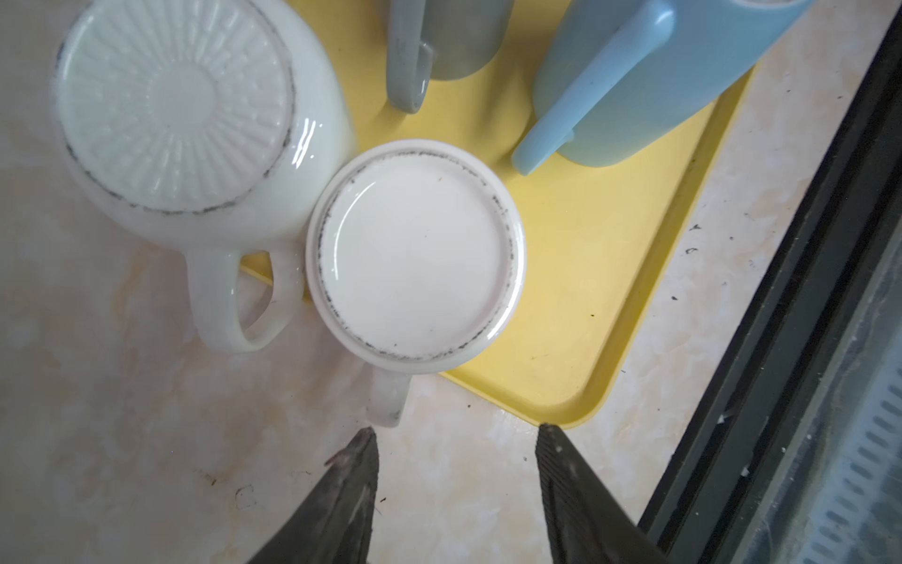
With sorted(objs, key=lambda o: o.x), would the yellow tray near (609, 293) appear after or before a detection at the image's centre column?

after

Panning which way, right or left, would bring the ribbed mug near (176, 102) through the centre of the view before it exits?

left

From the camera's viewpoint, should the white mug near (414, 254) be moved left or right to close the sideways gap to the ribbed mug near (176, 102)?

left

